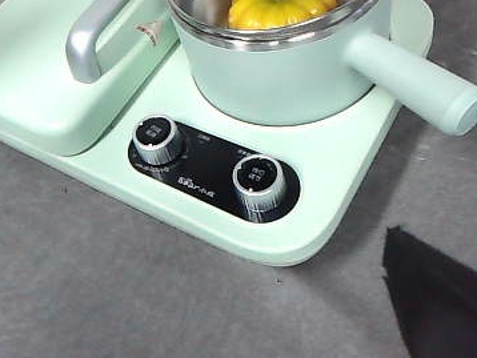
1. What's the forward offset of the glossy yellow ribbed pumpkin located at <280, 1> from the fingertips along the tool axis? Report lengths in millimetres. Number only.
330
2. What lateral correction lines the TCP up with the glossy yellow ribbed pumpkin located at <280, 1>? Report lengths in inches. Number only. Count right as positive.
3.0
